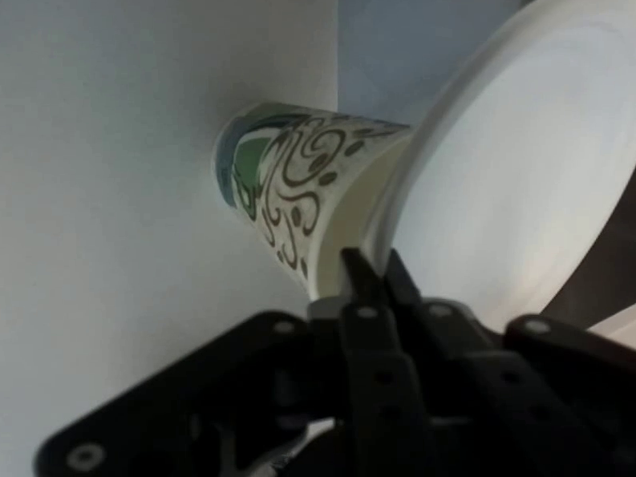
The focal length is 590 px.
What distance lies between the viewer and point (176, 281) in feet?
1.013

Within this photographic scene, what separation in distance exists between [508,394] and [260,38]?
22.5 cm

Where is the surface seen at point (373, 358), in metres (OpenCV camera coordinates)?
(0.009, 0.021, 0.105)

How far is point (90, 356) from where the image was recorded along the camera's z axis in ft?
0.972

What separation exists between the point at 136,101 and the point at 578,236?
0.613ft

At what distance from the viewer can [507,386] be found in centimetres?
9.9

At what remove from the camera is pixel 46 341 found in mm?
278

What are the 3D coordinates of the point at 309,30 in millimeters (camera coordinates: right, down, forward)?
(-5, -103, 291)

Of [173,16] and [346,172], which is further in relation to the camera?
[173,16]

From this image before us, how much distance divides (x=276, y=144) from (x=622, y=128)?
0.118 metres

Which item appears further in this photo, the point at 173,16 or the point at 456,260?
the point at 173,16

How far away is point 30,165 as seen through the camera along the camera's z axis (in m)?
0.241

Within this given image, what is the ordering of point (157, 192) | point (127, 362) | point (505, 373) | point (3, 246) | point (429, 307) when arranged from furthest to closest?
1. point (127, 362)
2. point (157, 192)
3. point (3, 246)
4. point (429, 307)
5. point (505, 373)

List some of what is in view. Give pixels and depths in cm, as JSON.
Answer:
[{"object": "plate", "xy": [544, 155], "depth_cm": 19.0}]

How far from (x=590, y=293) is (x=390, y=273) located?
0.482 meters

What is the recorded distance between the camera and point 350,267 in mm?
157

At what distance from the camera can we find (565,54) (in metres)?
0.161

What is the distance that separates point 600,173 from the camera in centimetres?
20.4
